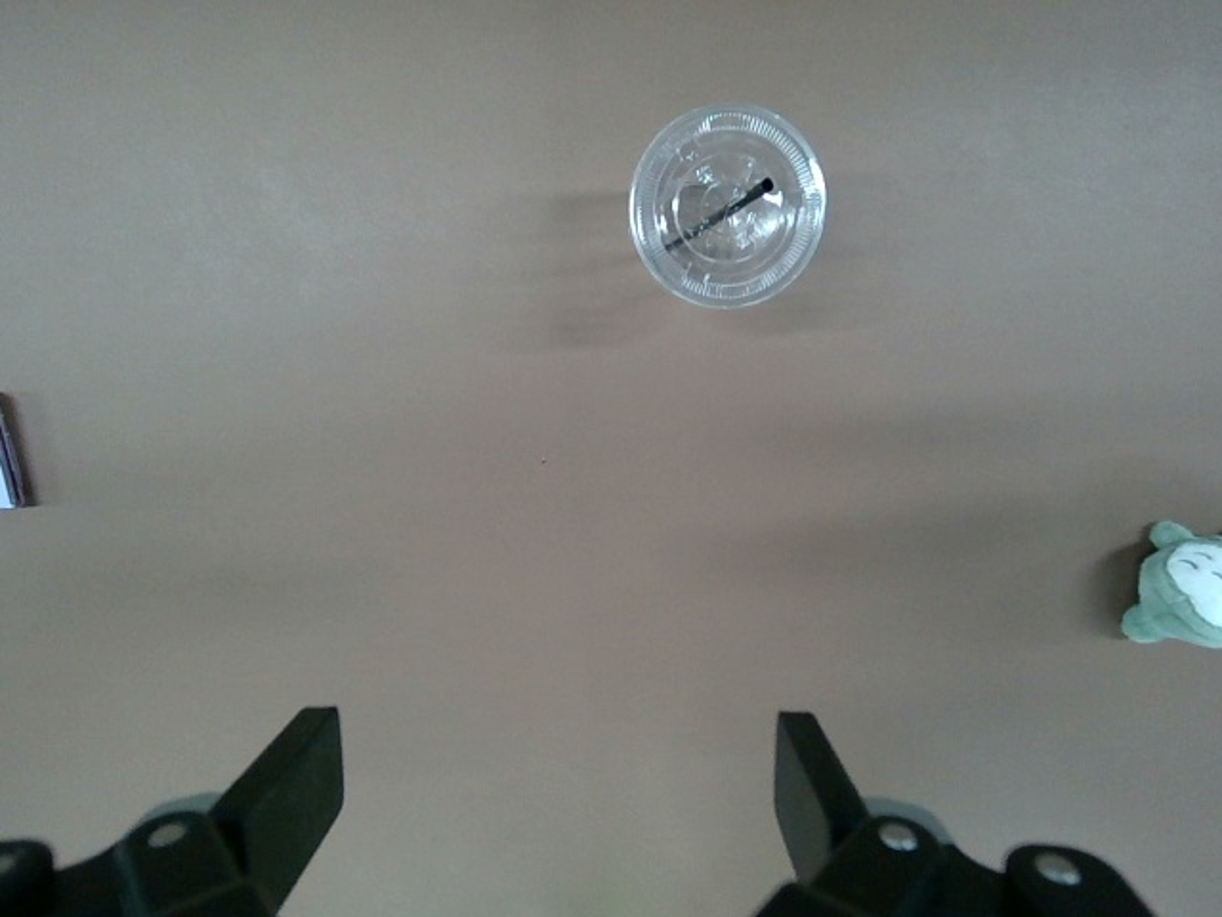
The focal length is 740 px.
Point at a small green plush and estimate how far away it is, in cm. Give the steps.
Position in the image: (1184, 587)
Edge pixels: (1170, 639), (1179, 523)
Size in the image = √((1179 - 1170)² + (639 - 523)²) = 116 px
True size ≈ 8.5 cm
Depth = focal length · true size / size in the image = 740 · 8.5 / 116 = 54.2 cm
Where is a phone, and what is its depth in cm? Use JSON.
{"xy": [10, 453], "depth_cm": 53.9}
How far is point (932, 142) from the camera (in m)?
0.49
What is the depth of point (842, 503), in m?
0.55
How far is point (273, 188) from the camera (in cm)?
50.0
